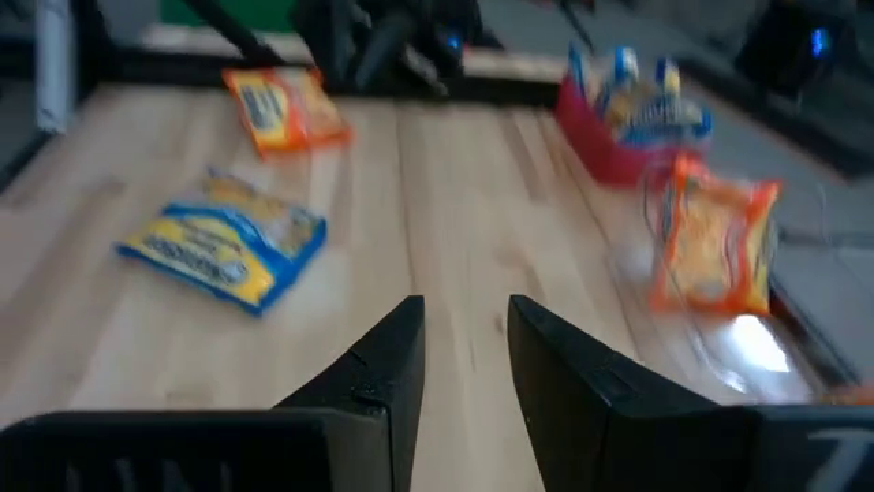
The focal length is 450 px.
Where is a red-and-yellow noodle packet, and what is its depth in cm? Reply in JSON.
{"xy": [714, 233], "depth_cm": 39.5}
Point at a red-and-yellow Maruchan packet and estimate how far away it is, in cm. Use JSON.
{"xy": [292, 120], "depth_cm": 50.9}
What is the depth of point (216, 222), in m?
0.375
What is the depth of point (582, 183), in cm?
53.7
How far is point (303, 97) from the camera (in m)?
0.529
